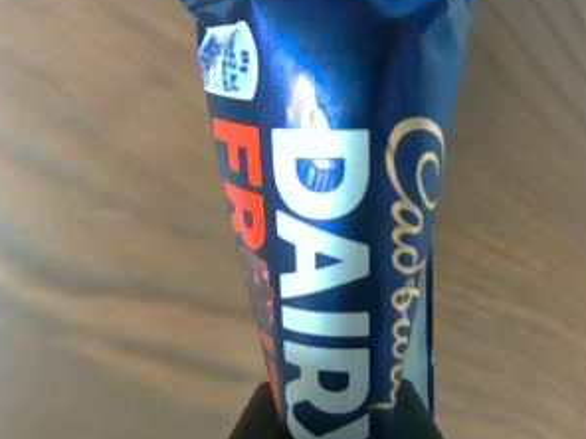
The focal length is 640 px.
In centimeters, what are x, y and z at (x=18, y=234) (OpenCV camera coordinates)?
(-9.9, 0.5, 23.8)

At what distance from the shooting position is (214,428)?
27.5 cm

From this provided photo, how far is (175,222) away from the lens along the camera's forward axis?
0.253 metres

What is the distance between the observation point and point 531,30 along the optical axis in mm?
282

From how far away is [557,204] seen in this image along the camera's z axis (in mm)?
304

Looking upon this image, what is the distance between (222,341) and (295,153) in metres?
0.215

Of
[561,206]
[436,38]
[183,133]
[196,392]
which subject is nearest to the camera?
[436,38]

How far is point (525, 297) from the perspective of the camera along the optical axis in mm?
309

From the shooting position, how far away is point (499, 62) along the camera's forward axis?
28.1 centimetres

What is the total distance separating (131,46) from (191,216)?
68 millimetres

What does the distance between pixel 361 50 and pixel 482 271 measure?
256mm

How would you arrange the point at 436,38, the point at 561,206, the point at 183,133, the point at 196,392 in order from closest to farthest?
the point at 436,38 < the point at 183,133 < the point at 196,392 < the point at 561,206

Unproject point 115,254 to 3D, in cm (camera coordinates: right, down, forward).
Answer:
(-6.7, 1.3, 24.9)

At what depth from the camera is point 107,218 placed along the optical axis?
9.67 inches

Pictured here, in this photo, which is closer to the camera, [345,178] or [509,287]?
[345,178]

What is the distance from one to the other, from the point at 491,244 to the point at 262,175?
252 mm

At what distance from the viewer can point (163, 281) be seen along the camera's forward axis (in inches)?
10.09

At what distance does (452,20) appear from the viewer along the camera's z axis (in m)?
0.062

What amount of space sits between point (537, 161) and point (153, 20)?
0.599 feet

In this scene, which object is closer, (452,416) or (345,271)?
(345,271)

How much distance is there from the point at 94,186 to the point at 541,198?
201 mm

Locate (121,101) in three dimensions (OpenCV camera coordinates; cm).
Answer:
(-6.3, -4.4, 23.9)

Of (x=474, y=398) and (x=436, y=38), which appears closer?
(x=436, y=38)
